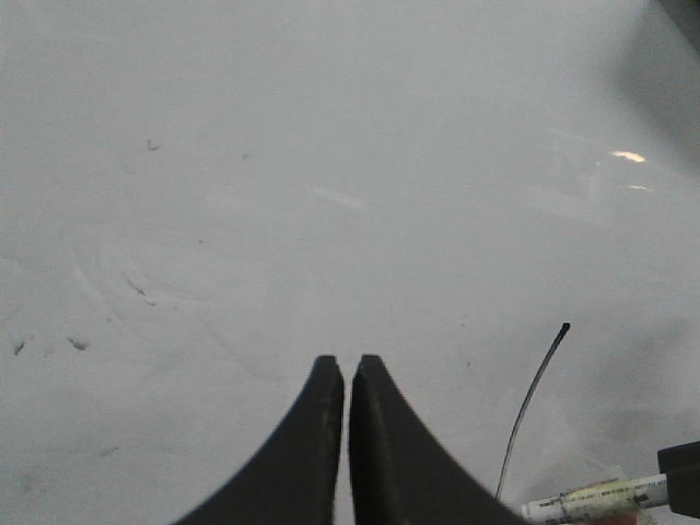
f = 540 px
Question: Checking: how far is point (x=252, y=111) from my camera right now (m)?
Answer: About 0.193 metres from the camera.

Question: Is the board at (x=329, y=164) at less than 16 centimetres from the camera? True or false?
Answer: false

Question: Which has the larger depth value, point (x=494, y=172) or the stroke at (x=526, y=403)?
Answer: The stroke at (x=526, y=403), it's more distant.

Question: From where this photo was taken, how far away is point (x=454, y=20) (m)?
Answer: That's 0.222 metres.

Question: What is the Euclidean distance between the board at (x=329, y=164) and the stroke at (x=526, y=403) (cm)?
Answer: They're about 17.7 centimetres apart.

